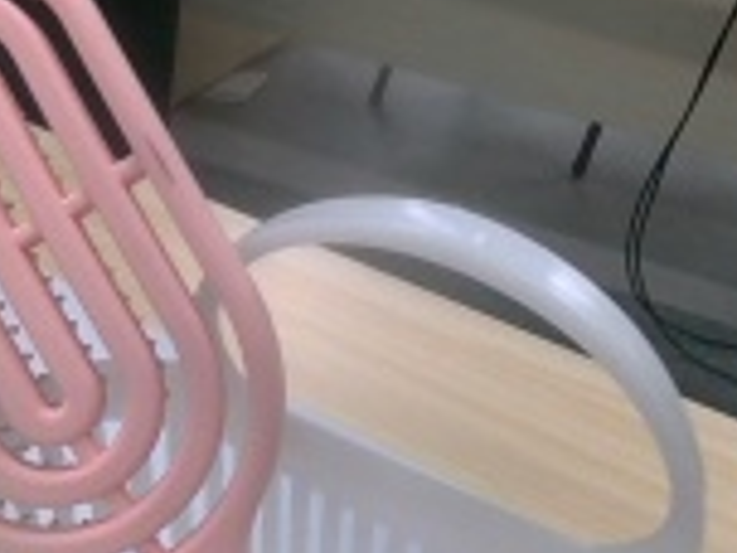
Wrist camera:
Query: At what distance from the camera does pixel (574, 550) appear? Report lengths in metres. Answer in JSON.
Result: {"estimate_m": 0.168}
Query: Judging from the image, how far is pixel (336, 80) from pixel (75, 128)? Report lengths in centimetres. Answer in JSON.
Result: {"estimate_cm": 194.7}
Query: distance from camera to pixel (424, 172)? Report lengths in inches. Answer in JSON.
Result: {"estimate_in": 70.6}
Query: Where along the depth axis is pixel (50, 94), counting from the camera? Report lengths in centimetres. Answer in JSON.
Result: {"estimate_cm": 15.8}
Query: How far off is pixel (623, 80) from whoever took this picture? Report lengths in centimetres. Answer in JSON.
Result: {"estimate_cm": 141.7}
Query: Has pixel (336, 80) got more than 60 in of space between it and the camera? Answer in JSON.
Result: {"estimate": true}
